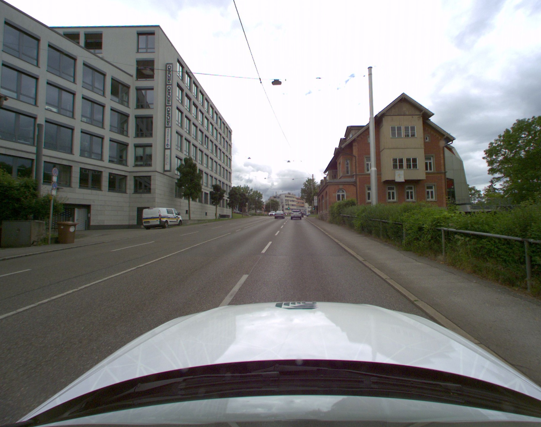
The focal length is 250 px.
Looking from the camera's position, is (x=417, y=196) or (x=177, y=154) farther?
(x=177, y=154)

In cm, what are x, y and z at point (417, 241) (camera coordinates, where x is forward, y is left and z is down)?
(741, -452, 86)

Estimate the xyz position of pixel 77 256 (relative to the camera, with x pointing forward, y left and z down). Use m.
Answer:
(9.80, 6.88, 1.50)

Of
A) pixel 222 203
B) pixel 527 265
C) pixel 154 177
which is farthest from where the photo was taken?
pixel 222 203

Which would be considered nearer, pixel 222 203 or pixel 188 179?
pixel 188 179

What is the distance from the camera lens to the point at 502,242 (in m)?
4.59

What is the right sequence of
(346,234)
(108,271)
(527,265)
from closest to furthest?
(527,265) → (108,271) → (346,234)

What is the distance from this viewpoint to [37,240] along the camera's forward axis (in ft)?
41.2

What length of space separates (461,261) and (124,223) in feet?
105

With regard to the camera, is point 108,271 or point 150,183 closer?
point 108,271

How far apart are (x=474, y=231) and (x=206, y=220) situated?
36906 millimetres

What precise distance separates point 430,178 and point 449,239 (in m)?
24.9

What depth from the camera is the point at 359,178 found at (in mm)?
27838

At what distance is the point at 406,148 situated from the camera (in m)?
26.1

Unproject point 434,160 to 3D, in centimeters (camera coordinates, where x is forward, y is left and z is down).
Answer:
(2712, -1874, -597)

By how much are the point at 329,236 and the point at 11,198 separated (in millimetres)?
15765

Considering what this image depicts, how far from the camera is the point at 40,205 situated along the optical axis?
13077mm

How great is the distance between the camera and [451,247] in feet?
20.4

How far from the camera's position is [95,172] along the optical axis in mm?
27276

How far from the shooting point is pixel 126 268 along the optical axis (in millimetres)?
6992

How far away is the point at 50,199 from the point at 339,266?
14.4 m

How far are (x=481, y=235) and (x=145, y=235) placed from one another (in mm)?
18342

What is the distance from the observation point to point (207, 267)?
683cm
